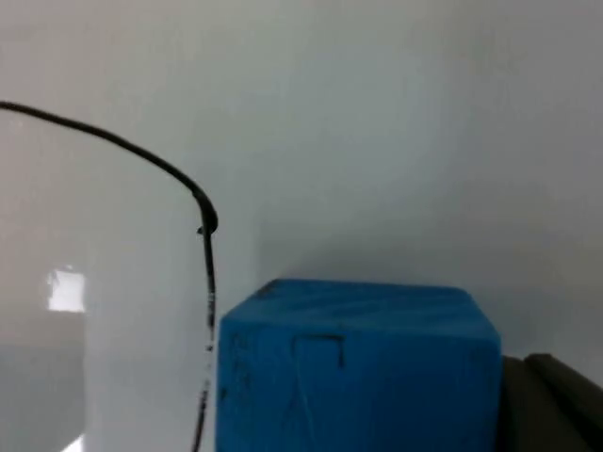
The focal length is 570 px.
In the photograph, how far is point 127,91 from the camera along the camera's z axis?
15.8cm

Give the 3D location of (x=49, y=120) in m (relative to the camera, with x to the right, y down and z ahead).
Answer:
(-0.070, -0.034, 0.161)

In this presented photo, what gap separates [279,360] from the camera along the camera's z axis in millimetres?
102

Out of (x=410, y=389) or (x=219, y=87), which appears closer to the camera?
(x=410, y=389)

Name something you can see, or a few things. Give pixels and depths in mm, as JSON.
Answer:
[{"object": "blue cube", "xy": [359, 366], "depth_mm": 99}]

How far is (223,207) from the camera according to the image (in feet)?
0.51

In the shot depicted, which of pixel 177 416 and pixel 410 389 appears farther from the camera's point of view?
pixel 177 416

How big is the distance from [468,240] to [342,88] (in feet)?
0.17

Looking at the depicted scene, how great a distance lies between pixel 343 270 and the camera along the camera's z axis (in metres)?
0.15

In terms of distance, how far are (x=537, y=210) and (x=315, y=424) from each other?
79mm

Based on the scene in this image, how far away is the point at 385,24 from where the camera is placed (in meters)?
0.14

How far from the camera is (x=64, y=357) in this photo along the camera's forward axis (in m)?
0.17

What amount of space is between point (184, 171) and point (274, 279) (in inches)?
1.51

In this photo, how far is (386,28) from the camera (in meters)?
0.14

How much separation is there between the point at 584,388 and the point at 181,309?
0.332 feet

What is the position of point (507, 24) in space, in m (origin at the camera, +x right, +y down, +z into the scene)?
(0.050, -0.052, 0.139)

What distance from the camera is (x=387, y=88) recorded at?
0.14m
